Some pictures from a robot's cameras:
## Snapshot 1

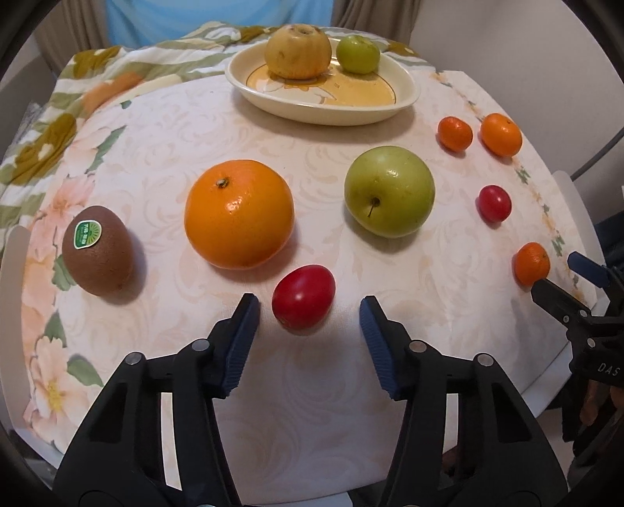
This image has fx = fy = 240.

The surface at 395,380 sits 2.5 inches from the camera.
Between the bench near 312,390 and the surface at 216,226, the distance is 3.7 inches.
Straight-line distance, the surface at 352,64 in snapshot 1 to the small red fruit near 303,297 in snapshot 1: 10.1 inches.
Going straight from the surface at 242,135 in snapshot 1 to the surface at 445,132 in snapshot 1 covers 7.3 inches.
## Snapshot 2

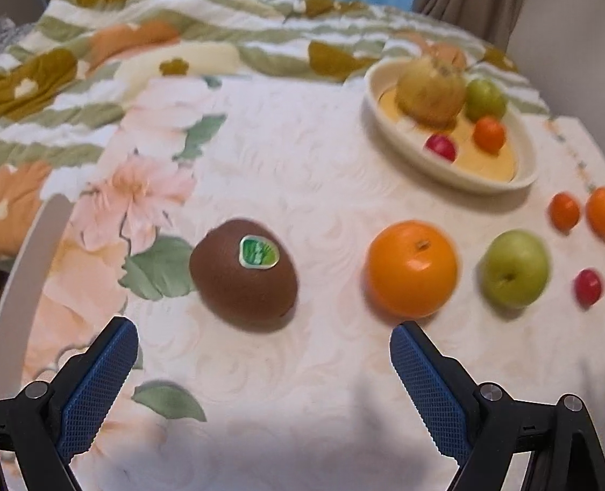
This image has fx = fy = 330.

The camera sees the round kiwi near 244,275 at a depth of 6.5 inches.
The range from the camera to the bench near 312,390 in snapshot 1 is 4.2 inches.
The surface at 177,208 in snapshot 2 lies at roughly 9.0 inches from the camera.
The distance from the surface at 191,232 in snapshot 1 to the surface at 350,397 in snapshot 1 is 4.6 inches.
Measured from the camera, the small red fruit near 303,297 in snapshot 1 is 4.1 inches away.
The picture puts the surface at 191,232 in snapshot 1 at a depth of 4.1 inches.
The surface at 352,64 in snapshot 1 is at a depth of 8.6 inches.
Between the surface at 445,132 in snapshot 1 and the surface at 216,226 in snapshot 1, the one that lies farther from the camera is the surface at 445,132 in snapshot 1.
